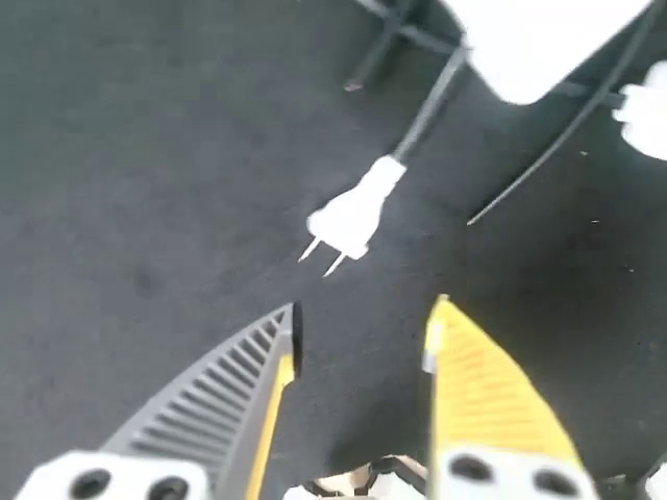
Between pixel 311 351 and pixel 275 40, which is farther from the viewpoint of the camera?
pixel 311 351

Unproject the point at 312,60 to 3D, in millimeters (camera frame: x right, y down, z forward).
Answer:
(-3, -61, 157)

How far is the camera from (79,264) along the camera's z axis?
0.198 metres

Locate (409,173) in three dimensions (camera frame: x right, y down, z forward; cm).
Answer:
(3.3, -2.7, 17.9)

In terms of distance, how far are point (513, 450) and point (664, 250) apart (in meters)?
0.168

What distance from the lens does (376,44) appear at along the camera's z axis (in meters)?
0.155

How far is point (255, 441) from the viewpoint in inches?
3.63

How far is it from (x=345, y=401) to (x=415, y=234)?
10.1 cm

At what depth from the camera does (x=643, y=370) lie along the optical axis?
9.15 inches

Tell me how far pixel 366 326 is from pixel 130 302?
10.5 centimetres

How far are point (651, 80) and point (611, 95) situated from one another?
1.3 cm

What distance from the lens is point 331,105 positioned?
0.165 m

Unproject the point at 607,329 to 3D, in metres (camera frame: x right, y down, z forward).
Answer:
(0.131, 0.039, 0.220)

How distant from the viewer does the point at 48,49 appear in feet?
0.504

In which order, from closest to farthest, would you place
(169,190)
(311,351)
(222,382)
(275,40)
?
(222,382)
(275,40)
(169,190)
(311,351)

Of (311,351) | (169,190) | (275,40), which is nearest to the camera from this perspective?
(275,40)

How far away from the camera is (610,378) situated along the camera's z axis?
9.27 inches

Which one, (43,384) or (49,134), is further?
(43,384)

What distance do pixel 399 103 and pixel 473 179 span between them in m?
0.042

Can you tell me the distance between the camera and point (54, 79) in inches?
6.25

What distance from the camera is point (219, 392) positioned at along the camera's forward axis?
0.311 ft

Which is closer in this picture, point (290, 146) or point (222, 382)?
point (222, 382)

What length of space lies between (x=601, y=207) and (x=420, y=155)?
7.7 centimetres
